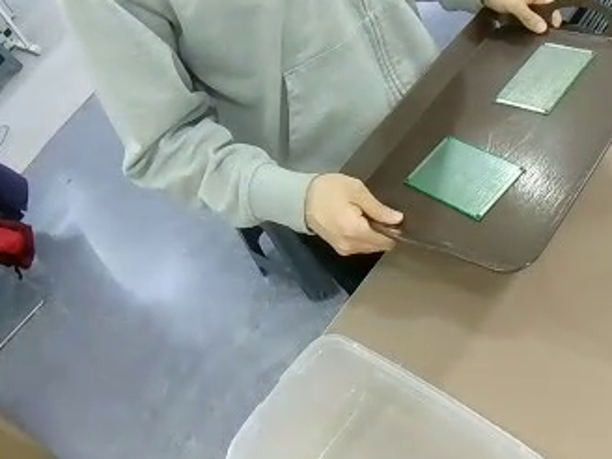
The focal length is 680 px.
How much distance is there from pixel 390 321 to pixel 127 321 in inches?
65.99

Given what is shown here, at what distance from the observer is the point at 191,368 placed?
2107mm

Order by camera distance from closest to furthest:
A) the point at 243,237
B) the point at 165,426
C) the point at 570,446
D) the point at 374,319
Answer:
the point at 570,446 → the point at 374,319 → the point at 165,426 → the point at 243,237

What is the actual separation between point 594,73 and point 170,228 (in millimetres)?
2007

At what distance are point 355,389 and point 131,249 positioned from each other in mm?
1926

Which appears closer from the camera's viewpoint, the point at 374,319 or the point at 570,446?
the point at 570,446

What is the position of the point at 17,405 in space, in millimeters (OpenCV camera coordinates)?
(-1111, 639, 2342)

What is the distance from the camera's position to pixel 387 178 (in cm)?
78.5

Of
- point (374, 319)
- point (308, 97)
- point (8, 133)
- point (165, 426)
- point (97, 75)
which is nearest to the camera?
point (97, 75)

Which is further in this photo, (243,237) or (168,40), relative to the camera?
(243,237)

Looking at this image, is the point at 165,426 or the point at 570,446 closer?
the point at 570,446

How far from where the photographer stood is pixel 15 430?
2.021 meters

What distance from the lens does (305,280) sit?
199.4 centimetres

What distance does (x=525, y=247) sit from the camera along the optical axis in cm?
63.0

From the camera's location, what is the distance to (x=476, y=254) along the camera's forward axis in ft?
2.150

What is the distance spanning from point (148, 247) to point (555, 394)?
202.5 centimetres

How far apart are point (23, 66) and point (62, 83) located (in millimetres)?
719

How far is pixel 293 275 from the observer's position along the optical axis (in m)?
2.034

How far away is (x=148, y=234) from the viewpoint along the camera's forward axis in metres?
2.572

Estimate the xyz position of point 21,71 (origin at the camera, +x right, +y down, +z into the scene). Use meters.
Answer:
(-1.887, -1.047, 4.100)

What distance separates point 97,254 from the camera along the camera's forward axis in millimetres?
2641

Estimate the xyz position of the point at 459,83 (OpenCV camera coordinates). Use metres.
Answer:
(0.192, -0.189, 0.828)

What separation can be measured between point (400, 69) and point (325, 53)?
0.124 meters
